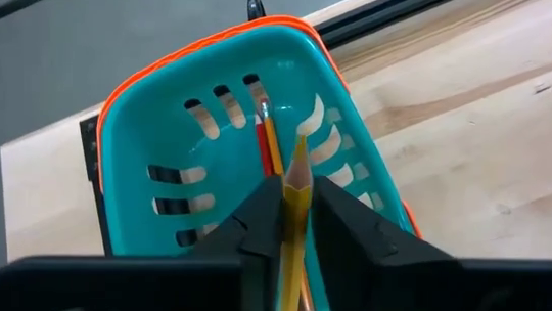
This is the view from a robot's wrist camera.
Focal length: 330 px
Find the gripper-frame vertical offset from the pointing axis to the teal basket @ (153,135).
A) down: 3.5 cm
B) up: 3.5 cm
A) down: 3.5 cm
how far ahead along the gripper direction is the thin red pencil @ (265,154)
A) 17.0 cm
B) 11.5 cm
A) 17.0 cm
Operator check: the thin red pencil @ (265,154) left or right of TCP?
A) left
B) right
A) left
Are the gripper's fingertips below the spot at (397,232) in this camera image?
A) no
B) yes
A) no
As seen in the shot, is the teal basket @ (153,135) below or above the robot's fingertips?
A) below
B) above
B) above
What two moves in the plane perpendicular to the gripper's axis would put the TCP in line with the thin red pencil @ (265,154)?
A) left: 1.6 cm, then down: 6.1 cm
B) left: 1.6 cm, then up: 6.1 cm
A) left: 1.6 cm, then down: 6.1 cm
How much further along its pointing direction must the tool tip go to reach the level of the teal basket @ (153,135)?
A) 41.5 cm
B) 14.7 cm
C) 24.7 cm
B) 14.7 cm
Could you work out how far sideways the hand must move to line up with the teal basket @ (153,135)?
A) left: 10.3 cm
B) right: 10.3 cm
A) left: 10.3 cm
